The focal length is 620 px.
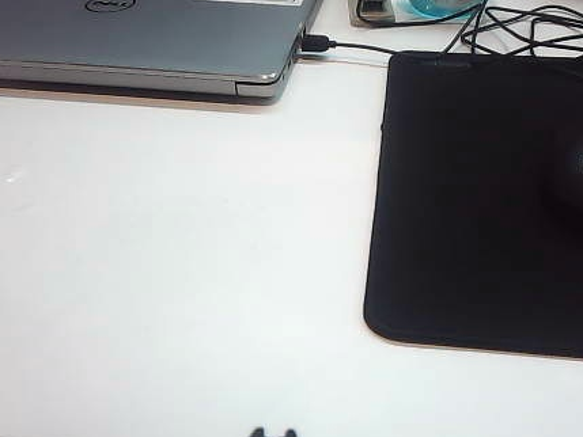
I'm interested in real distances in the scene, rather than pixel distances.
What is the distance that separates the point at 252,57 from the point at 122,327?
0.229 m

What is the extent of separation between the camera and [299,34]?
467mm

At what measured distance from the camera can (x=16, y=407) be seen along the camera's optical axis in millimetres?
240

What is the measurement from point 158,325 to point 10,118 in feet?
0.729

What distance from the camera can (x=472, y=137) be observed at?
368 millimetres

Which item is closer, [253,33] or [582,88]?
[582,88]

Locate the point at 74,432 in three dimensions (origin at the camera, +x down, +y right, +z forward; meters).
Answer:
(0.077, -0.078, 0.230)

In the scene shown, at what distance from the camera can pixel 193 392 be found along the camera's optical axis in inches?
9.44

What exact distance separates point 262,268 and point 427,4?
1.091ft

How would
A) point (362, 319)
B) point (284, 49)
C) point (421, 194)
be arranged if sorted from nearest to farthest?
point (362, 319)
point (421, 194)
point (284, 49)

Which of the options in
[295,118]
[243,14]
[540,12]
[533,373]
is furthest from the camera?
[540,12]

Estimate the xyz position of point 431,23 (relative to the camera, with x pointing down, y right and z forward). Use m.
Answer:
(-0.166, 0.119, 0.521)

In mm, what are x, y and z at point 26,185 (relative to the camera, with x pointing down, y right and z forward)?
(-18, -146, 354)

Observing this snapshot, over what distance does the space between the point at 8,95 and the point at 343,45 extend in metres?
0.243

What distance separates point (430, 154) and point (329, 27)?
212mm

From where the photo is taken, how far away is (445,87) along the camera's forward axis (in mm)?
420

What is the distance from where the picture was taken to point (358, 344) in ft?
0.830

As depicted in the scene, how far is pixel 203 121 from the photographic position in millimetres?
402

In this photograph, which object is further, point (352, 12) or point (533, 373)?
point (352, 12)

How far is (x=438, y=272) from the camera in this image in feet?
0.915

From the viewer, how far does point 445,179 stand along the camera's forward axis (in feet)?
1.099

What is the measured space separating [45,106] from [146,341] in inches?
9.10

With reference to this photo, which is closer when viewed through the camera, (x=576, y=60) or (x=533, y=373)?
(x=533, y=373)
